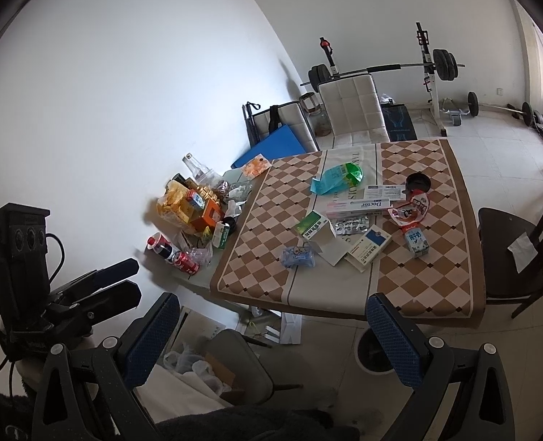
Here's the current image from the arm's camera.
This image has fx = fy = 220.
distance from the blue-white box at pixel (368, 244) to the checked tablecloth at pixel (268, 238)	0.350m
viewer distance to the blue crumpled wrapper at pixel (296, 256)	0.642m
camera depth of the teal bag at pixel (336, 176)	0.772m
